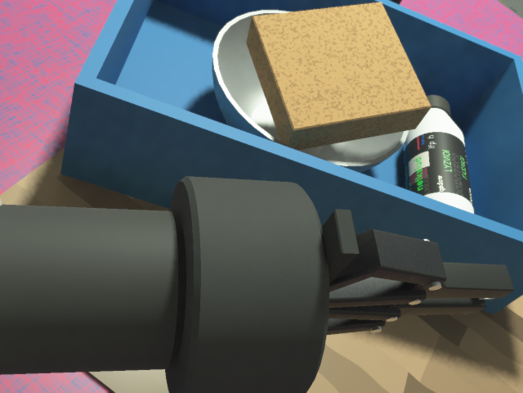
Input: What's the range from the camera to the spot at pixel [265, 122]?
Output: 428mm
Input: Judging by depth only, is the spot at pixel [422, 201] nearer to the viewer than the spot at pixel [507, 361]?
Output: yes
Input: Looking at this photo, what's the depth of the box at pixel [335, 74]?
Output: 358mm
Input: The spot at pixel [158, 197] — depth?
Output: 355mm
